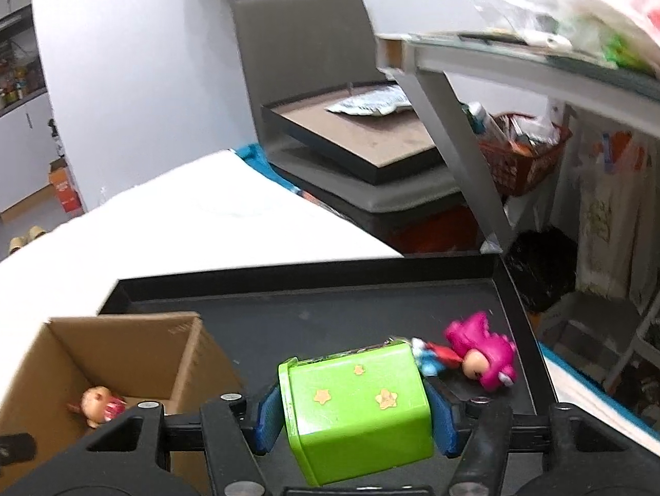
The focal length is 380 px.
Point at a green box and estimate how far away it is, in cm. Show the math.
Position in the image: (355, 406)
Endpoints: (285, 426), (426, 395)
Size in pixels = √((426 − 285)² + (426 − 395)²) = 144 px
Physical size ≈ 4.3 cm
Distance = focal length × physical size / size in pixels = 380 × 4.3 / 144 = 11.3 cm
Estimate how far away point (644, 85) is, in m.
0.171
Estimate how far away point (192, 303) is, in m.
0.357
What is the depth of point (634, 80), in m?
0.178
